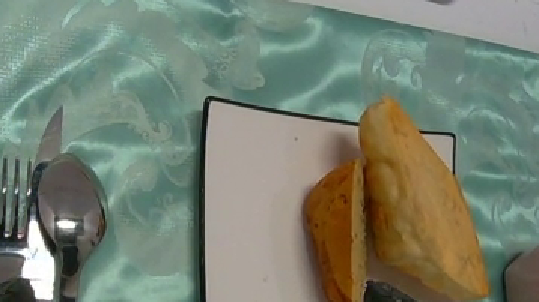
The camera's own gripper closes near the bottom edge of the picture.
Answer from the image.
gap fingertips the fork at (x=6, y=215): 8.3 in.
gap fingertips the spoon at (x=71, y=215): 8.2 in.
